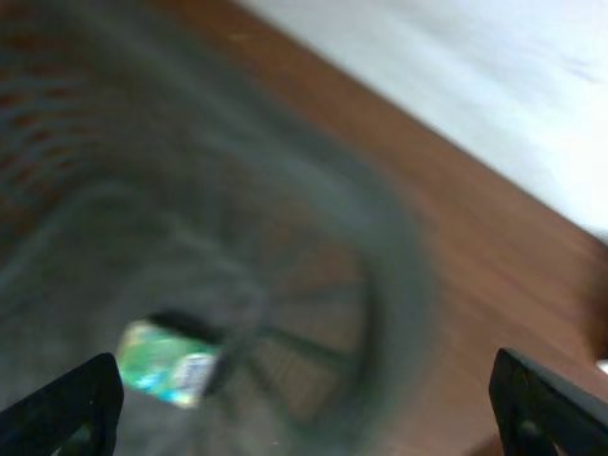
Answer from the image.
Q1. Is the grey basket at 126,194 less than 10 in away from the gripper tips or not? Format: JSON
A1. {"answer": false}

